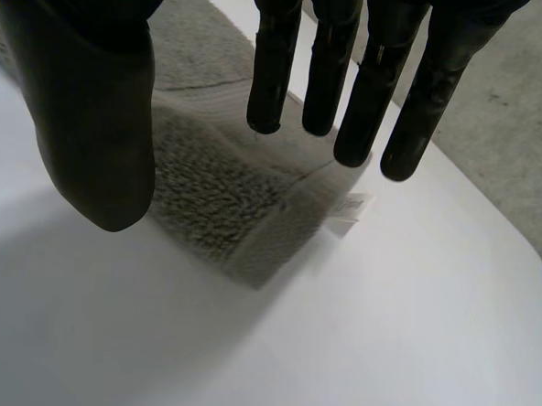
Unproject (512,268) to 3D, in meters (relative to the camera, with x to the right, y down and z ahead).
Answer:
(0.304, 0.082, 0.446)

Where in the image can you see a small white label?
(351, 208)

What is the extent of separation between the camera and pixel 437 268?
32.4 centimetres

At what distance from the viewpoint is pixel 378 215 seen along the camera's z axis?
325 mm

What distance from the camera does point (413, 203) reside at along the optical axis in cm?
38.6

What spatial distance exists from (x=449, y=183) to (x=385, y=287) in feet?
1.003

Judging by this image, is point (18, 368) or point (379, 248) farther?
point (379, 248)

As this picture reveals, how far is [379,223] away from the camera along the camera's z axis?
31.6 cm

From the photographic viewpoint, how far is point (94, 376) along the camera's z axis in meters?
0.134

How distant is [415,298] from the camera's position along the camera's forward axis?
0.274 meters

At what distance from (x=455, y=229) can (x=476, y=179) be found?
216mm

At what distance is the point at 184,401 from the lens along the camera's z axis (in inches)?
5.70

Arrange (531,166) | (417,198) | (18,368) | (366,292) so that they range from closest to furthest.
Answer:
(18,368)
(366,292)
(417,198)
(531,166)

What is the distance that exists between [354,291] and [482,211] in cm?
37.4

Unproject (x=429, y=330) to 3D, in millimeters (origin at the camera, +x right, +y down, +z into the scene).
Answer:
(116, 93, 260)

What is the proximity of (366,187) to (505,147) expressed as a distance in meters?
0.339

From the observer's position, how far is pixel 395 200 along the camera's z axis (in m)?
0.366
